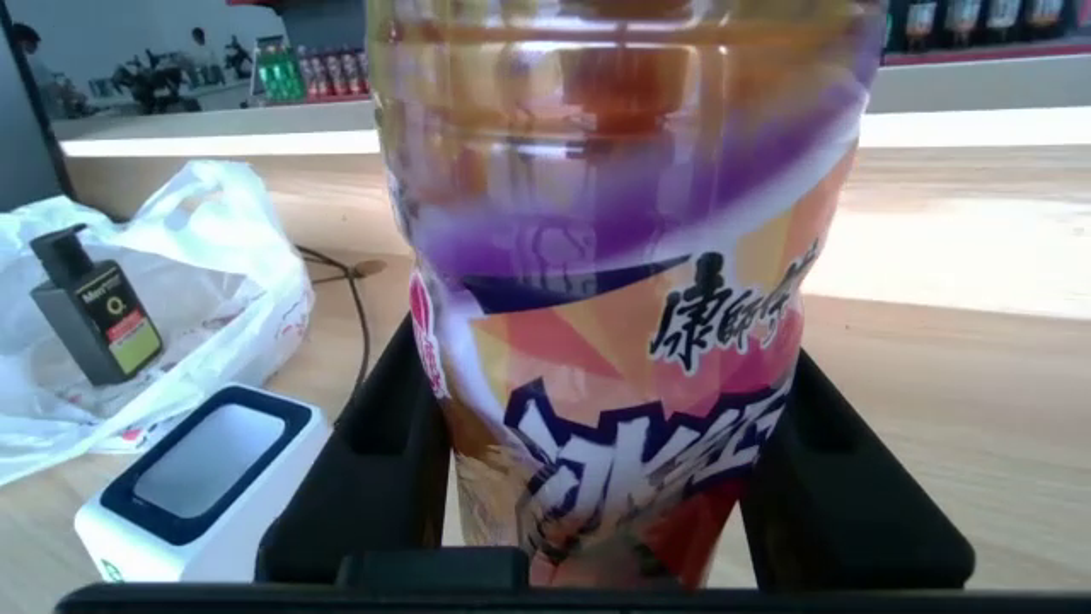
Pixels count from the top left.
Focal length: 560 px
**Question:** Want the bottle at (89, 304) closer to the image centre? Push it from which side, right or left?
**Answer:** left

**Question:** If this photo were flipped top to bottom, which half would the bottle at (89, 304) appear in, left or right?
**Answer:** left

